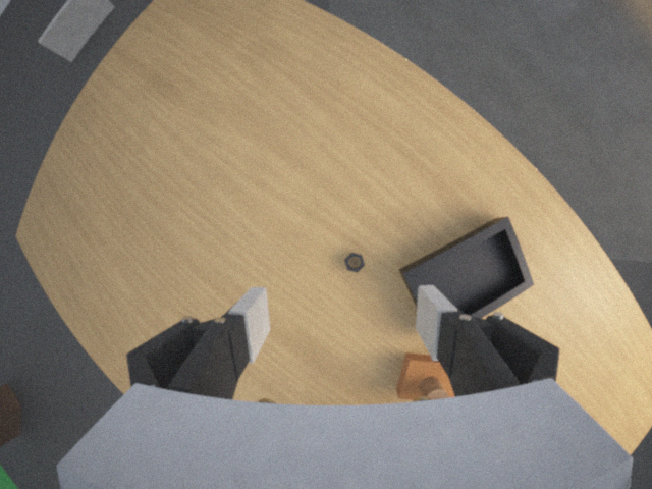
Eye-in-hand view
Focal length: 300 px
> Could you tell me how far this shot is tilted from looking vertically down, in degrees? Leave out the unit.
5
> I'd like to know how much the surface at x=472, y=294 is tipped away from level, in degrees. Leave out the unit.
0
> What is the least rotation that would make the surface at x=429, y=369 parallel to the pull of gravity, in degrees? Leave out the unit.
90
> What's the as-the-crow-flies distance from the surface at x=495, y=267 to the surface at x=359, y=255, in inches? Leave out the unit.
5
